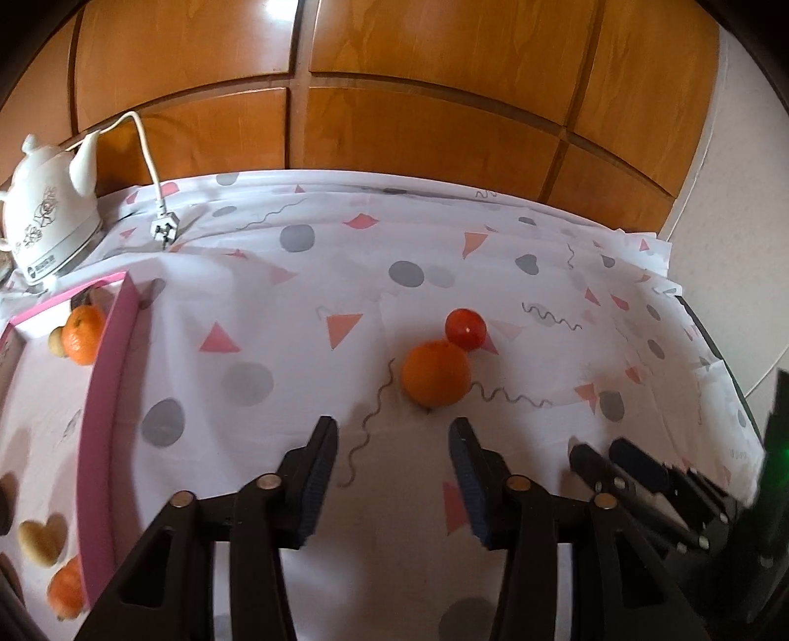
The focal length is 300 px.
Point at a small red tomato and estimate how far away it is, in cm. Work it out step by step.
Pixel: (464, 326)
Edges: (447, 317), (485, 340)
Apparent span = sqrt((485 - 447)^2 + (340 - 317)^2) = 44 px
True span ≈ 3.0 cm
Distance = focal length * true span / apparent span = 300 * 3.0 / 44 = 20.5 cm
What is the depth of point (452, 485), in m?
0.138
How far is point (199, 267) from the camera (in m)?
0.203
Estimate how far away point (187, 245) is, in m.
0.224
